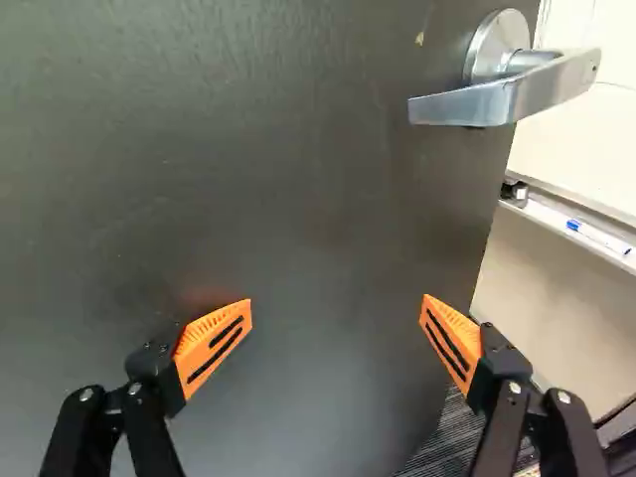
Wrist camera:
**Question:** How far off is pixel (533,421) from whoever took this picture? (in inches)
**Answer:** Estimated at 4.0 in.

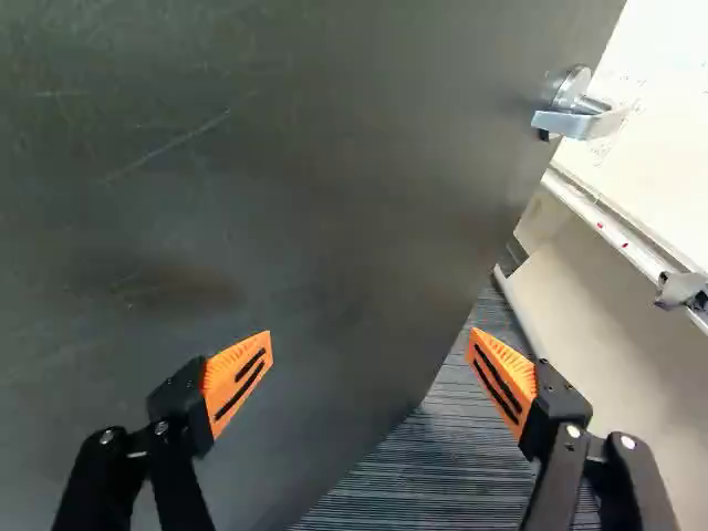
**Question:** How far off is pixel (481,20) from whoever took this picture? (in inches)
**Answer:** Estimated at 6.7 in.

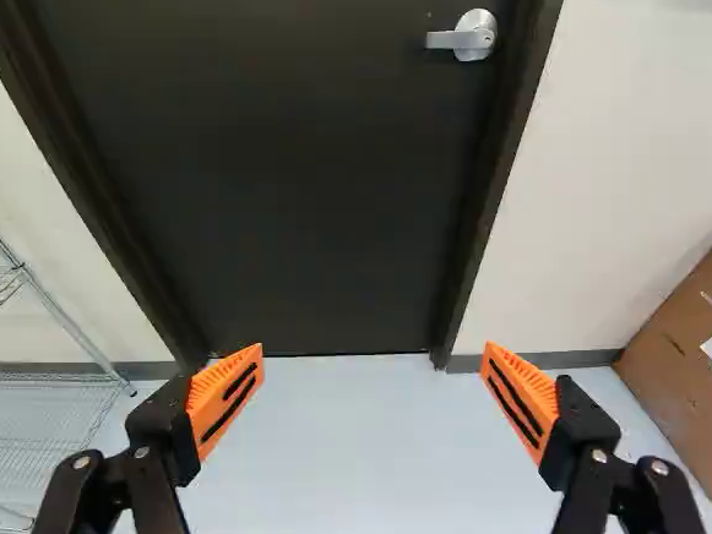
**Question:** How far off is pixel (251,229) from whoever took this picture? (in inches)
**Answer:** Estimated at 32.8 in.

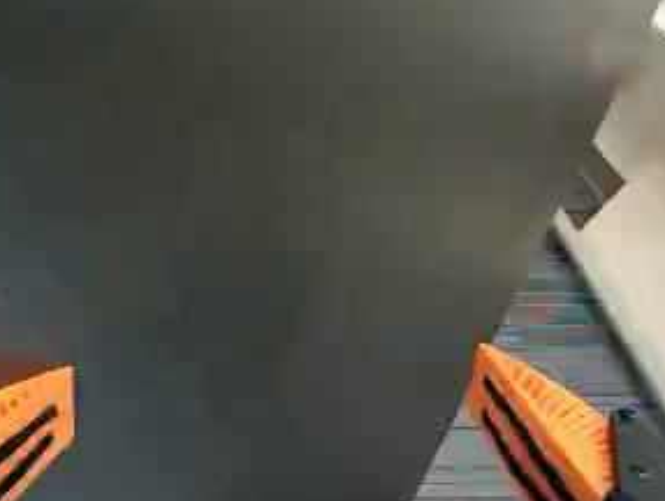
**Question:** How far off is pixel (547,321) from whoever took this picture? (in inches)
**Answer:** Estimated at 55.9 in.

